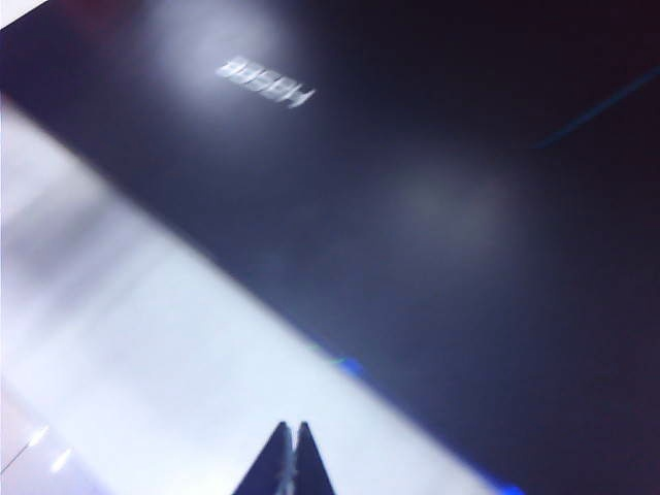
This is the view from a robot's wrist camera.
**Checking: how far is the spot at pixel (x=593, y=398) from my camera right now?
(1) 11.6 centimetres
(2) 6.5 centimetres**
1

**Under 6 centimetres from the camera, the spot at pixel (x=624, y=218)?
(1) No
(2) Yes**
1

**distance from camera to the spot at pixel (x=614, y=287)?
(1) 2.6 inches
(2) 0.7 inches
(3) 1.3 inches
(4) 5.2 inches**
4

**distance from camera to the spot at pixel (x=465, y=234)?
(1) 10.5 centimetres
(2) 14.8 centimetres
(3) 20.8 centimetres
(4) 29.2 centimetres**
2

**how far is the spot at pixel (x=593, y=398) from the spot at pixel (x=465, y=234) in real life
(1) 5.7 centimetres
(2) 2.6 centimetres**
1

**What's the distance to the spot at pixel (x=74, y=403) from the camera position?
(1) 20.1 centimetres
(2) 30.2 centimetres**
1

